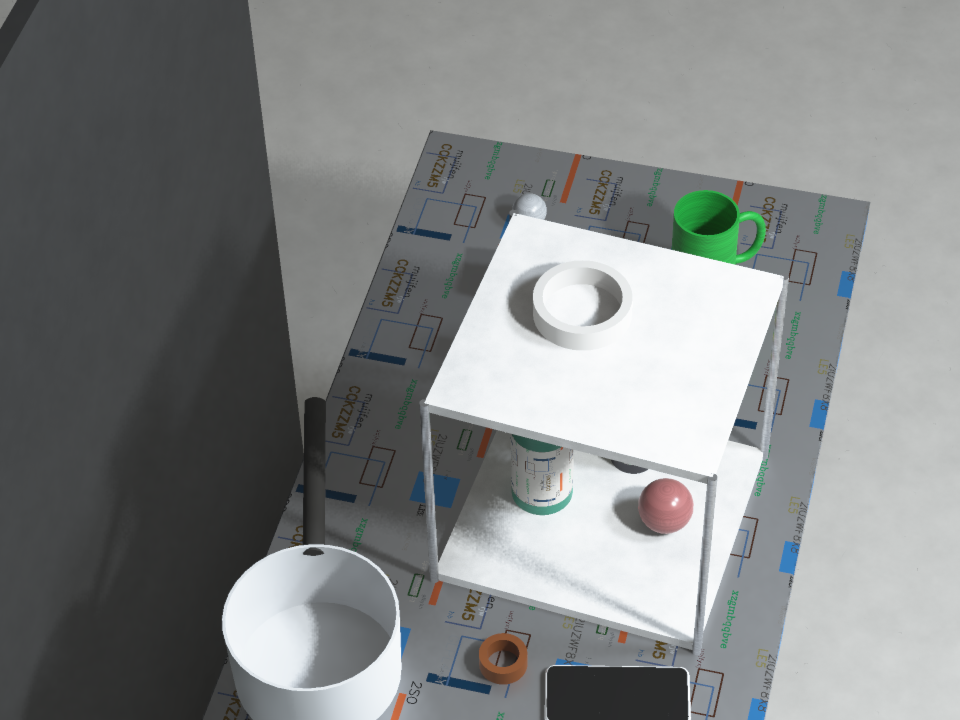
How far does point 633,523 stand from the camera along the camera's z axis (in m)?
2.398

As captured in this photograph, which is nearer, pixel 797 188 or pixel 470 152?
pixel 470 152

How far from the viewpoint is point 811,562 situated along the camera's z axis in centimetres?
330.7

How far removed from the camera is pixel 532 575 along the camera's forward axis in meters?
2.358

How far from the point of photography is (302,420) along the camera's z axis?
3.497 metres

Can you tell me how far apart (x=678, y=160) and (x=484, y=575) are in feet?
5.303

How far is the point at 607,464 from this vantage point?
8.037 feet

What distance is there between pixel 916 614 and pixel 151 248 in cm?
128.1

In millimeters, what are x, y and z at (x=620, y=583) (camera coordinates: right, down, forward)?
(142, 225, 2349)

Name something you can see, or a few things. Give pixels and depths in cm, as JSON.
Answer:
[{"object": "ball", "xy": [530, 206], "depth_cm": 266.6}]

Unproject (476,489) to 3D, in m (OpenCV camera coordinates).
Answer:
(-0.004, 0.135, 2.431)

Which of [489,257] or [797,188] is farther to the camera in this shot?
[797,188]

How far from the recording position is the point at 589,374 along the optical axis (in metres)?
2.179

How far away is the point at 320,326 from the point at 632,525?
1308 millimetres

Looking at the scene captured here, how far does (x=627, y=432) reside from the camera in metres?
2.133

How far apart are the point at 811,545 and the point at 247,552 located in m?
0.805

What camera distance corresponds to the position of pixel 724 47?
402.6 cm

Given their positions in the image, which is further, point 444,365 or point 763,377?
point 763,377
